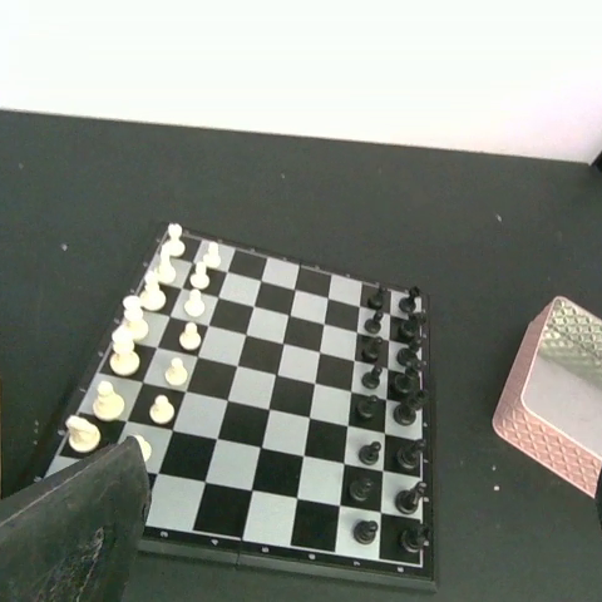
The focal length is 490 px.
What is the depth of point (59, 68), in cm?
51.6
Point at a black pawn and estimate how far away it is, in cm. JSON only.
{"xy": [408, 501], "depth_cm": 35.8}
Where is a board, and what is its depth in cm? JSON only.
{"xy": [253, 464], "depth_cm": 35.2}
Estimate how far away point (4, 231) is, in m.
0.420
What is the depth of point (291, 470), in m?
0.358
